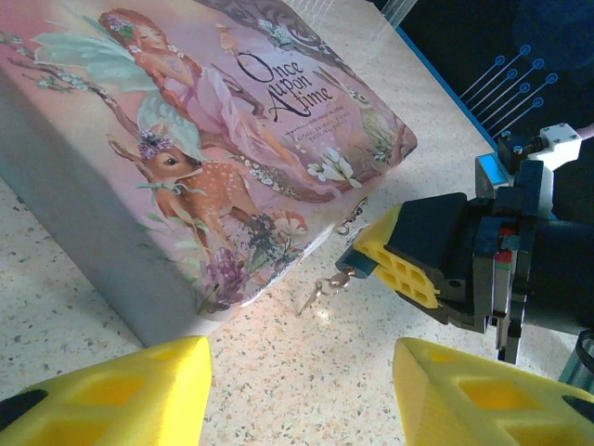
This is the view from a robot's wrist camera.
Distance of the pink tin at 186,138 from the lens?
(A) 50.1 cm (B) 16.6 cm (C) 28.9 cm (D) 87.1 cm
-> B
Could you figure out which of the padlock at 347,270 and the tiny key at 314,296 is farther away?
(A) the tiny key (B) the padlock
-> A
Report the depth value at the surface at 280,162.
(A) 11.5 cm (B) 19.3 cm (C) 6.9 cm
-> B
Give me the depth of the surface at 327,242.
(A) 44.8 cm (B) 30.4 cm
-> B
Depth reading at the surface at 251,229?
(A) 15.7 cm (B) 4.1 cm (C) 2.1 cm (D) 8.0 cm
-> A
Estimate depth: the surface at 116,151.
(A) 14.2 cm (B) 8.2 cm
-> A
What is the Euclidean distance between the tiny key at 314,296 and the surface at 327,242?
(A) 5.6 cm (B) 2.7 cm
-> A
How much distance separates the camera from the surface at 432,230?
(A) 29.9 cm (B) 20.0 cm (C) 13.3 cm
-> B
